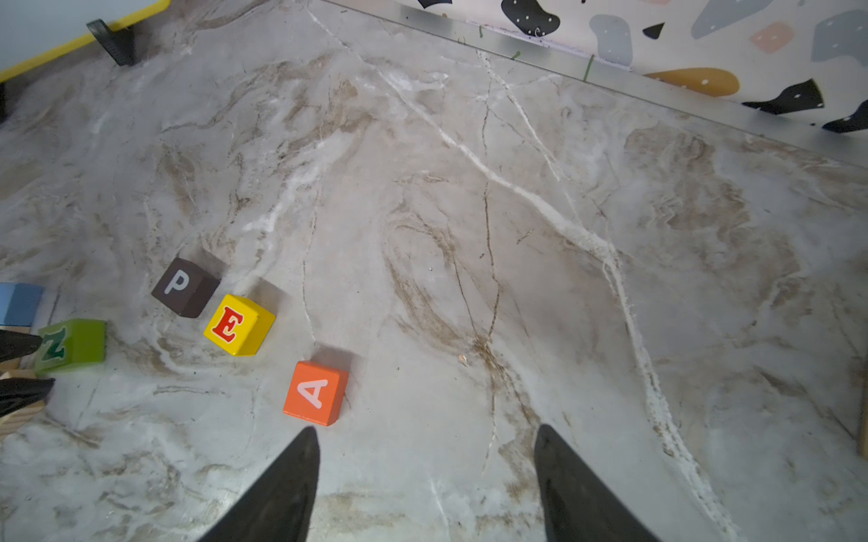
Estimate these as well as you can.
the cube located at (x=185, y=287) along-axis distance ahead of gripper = 117 millimeters
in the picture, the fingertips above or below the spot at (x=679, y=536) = Above
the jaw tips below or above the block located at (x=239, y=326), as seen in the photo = Below
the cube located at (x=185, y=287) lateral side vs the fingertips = Left
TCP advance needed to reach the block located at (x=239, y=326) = 94 millimeters
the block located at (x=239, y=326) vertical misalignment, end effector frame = 29 millimeters down
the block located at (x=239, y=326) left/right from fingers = 121 millimeters left
